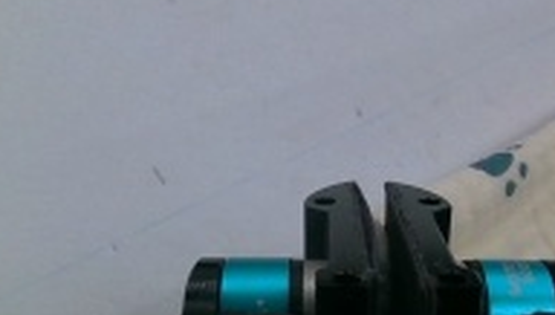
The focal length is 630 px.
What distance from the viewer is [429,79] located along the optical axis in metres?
0.21

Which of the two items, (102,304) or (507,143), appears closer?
(102,304)

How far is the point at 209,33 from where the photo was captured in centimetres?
20.4

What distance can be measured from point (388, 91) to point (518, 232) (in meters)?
0.06

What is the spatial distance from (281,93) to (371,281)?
120 millimetres

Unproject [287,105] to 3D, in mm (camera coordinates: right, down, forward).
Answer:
(3, -15, 190)

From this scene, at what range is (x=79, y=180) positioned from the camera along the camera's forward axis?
0.521 feet

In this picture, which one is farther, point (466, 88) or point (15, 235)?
point (466, 88)

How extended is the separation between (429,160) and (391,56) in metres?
0.05

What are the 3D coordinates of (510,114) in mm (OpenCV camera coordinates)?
(79, -14, 210)

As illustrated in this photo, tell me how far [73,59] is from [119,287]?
2.95 inches

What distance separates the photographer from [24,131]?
0.542 ft

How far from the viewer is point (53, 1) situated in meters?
0.20

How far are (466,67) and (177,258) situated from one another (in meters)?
0.13

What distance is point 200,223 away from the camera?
0.516ft

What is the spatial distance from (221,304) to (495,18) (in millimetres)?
201

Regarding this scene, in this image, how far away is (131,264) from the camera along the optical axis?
14.6 cm

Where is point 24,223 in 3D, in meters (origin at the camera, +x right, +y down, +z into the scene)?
(-0.059, 0.016, 0.148)

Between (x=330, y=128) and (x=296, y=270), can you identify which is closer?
(x=296, y=270)

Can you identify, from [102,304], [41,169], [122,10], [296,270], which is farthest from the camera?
[122,10]

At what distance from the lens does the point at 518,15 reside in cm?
25.0

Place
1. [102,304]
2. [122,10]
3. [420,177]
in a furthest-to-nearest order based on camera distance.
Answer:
1. [122,10]
2. [420,177]
3. [102,304]

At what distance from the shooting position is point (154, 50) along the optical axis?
19.4 centimetres
